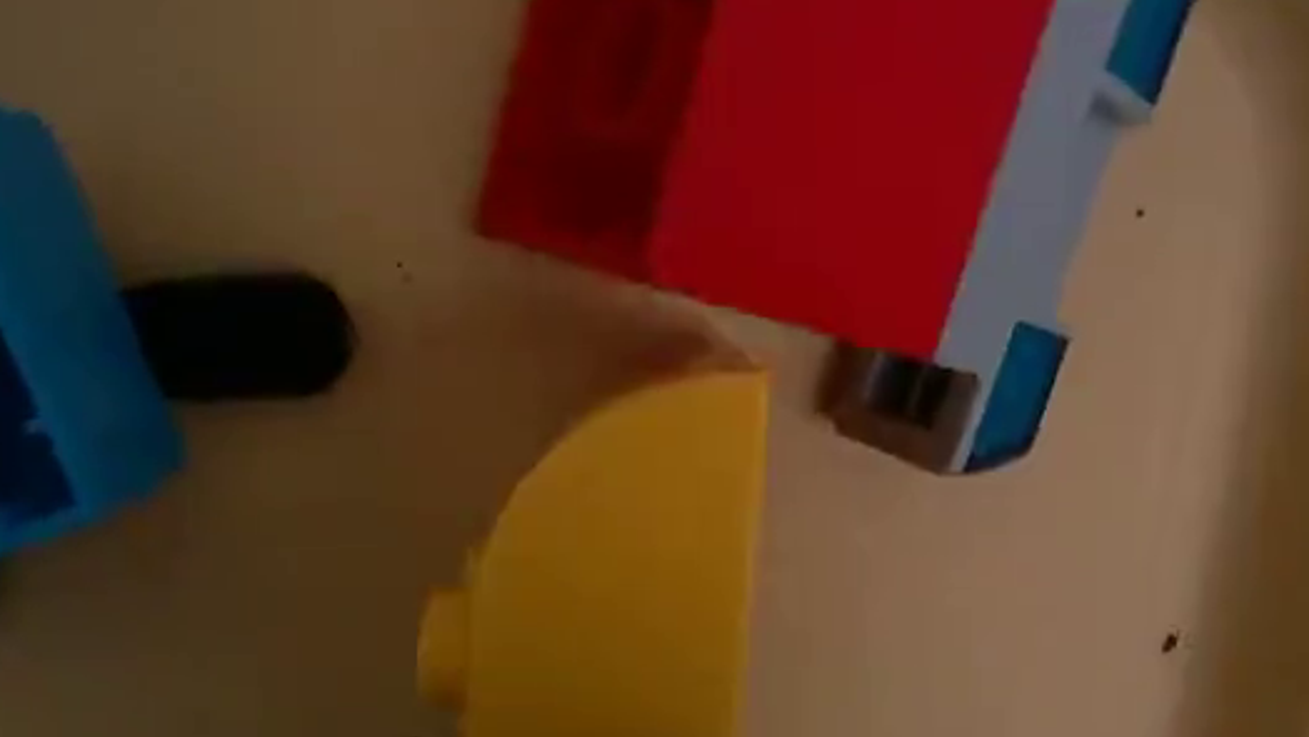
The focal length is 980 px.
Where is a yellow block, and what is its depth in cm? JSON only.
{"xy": [613, 680], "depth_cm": 7.1}
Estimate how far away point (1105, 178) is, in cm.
9.6
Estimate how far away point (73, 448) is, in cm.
7.1
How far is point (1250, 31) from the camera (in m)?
0.092
